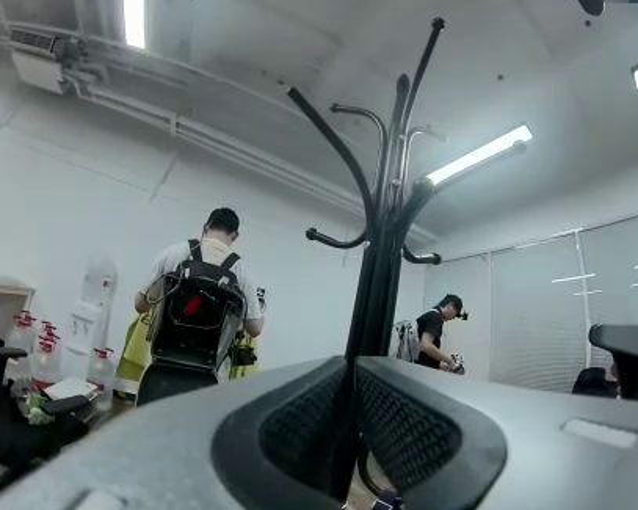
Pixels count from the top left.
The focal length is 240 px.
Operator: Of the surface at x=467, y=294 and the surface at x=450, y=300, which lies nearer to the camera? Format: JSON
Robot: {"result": "surface at x=450, y=300"}
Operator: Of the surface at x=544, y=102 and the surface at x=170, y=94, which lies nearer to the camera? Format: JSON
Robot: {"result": "surface at x=544, y=102"}
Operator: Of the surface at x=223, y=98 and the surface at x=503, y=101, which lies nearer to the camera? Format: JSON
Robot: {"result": "surface at x=503, y=101"}
